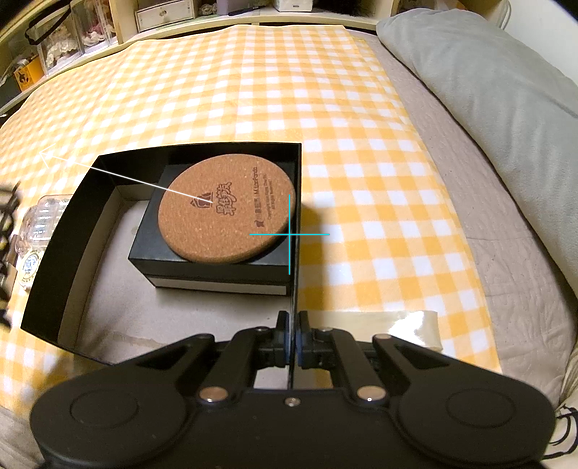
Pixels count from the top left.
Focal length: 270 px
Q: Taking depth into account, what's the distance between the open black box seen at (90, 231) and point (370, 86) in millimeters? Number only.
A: 430
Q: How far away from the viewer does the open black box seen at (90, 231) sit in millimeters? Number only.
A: 197
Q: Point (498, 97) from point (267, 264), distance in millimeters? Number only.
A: 394
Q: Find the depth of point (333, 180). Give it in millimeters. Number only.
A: 265
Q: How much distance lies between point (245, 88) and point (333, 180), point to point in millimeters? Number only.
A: 216
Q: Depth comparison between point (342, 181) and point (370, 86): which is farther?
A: point (370, 86)
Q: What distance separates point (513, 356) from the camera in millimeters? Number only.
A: 179
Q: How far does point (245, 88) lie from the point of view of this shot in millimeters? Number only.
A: 341
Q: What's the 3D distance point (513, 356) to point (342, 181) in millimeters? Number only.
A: 253
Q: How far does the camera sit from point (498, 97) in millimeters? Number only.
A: 253
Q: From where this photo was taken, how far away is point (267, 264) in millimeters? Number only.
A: 161
